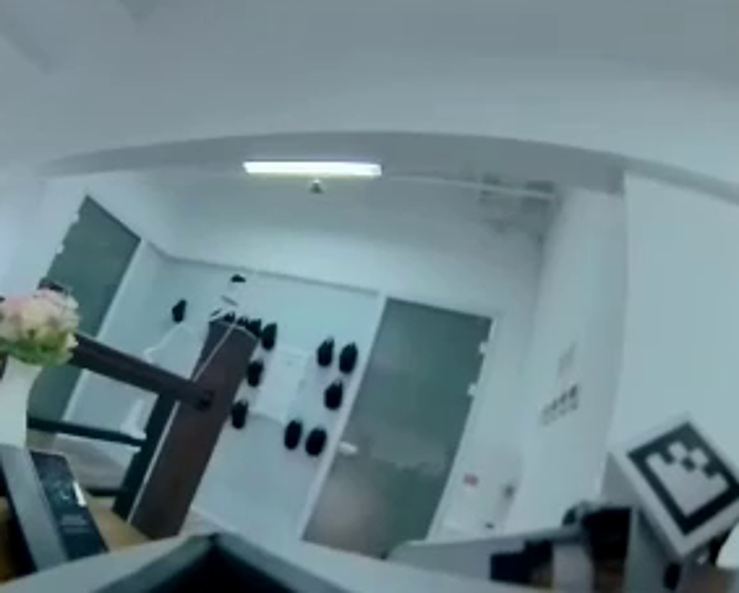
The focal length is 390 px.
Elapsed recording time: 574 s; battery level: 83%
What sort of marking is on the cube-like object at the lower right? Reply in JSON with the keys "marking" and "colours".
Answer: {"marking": "square fiducial-style pattern with a thick border", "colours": ["black", "white"]}
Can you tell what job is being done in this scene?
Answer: No clear task can be made out, as the camera is tilted up towards the walls and ceiling of a room.
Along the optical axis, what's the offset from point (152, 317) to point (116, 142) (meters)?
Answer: -1.88 meters
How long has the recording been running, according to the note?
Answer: 574 s
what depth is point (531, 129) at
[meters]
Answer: 1.65 meters
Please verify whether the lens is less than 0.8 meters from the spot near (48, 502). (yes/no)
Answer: yes
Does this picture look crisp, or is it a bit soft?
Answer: It looks rather soft and blurry, with little fine detail.
